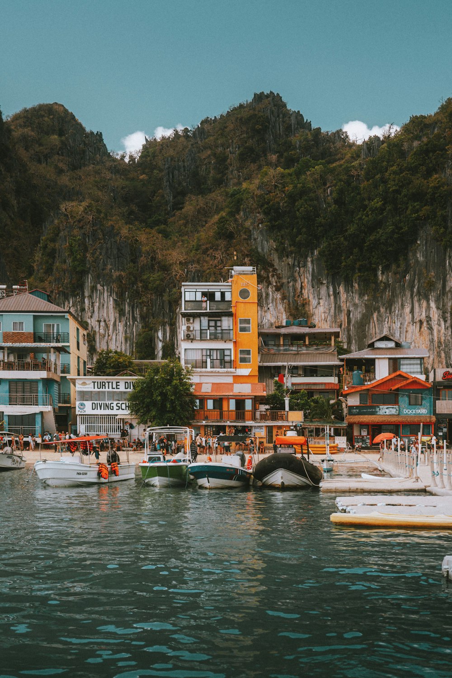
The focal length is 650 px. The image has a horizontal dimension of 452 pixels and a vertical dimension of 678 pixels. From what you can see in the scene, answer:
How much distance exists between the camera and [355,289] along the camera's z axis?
7481 centimetres

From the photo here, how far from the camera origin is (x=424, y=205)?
71.8 meters

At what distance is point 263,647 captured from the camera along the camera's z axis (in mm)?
9133

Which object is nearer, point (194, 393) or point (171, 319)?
point (194, 393)

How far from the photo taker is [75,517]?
67.2 ft

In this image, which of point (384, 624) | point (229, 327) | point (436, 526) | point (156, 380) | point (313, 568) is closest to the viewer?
point (384, 624)

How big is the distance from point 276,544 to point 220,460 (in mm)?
16710

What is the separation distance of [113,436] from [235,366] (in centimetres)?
1315

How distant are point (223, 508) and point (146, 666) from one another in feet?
46.5

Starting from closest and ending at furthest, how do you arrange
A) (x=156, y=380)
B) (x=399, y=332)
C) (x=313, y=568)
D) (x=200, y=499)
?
1. (x=313, y=568)
2. (x=200, y=499)
3. (x=156, y=380)
4. (x=399, y=332)

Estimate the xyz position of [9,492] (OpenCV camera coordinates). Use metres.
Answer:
(-8.95, 6.37, 26.88)

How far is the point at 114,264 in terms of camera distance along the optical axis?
77.9 meters

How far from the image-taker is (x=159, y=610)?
35.4 ft

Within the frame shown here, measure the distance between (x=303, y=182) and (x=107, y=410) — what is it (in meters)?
40.5

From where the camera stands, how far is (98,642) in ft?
30.7

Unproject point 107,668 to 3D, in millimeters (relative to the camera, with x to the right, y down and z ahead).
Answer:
(-1541, 4298, 8469)

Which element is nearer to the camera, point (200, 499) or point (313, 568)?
point (313, 568)

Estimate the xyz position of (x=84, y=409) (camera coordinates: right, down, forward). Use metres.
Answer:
(-10.93, 5.42, 50.12)

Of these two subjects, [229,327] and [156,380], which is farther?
[229,327]

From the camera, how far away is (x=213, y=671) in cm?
838

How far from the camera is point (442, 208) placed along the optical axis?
7119cm

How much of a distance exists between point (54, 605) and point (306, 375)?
49.6m

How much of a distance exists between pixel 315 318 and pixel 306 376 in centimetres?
1770
